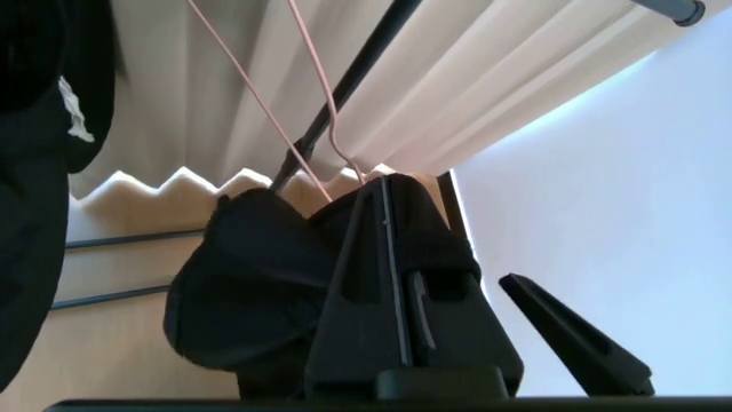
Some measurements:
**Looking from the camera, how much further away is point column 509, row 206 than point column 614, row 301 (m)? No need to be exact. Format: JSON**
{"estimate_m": 0.32}

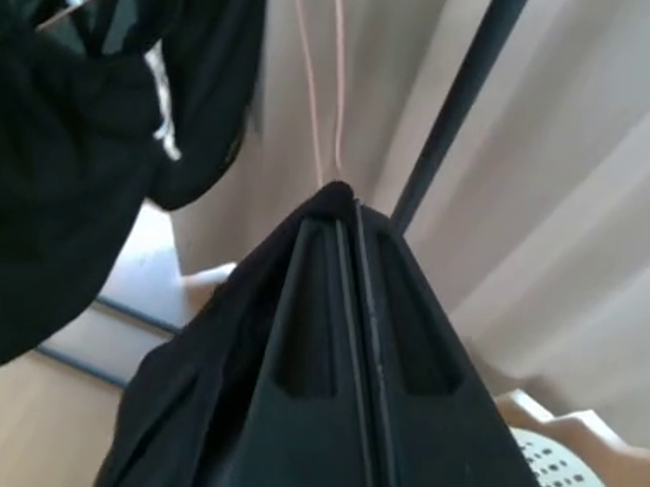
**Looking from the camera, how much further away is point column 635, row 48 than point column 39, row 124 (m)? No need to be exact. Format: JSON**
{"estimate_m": 0.10}

